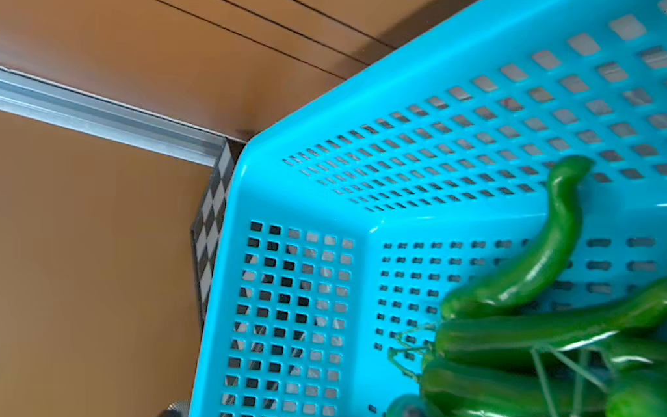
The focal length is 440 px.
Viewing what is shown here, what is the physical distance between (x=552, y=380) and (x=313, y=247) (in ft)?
0.59

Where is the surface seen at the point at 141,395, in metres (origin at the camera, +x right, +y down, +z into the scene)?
(-0.273, 0.244, 0.604)

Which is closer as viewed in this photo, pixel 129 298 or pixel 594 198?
pixel 594 198

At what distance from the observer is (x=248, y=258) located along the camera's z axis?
30.6cm

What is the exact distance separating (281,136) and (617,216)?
16.2 centimetres

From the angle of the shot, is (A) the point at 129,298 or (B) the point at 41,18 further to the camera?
(A) the point at 129,298

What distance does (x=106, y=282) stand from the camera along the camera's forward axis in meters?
0.59

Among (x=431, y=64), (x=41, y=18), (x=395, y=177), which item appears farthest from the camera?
(x=41, y=18)

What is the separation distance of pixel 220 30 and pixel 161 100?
0.775 feet

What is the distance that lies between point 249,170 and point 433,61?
0.563 ft

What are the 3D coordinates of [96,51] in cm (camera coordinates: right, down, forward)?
(-23.9, -14.7, 40.9)

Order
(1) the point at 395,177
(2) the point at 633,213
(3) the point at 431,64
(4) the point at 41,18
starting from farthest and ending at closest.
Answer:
(4) the point at 41,18
(1) the point at 395,177
(2) the point at 633,213
(3) the point at 431,64

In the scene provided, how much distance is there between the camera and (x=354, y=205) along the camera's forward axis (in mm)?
311

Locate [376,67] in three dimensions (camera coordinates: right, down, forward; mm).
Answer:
(16, -54, 178)

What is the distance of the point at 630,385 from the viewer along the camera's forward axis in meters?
0.14

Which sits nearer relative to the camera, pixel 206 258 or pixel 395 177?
pixel 395 177

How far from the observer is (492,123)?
17.3 cm

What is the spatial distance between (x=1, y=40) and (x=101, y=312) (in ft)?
1.12

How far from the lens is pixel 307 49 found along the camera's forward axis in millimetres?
339

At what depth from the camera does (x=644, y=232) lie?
18.3cm

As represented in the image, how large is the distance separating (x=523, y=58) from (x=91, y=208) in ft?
1.96

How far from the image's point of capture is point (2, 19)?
0.37 meters

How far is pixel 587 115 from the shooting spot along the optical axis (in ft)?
0.50
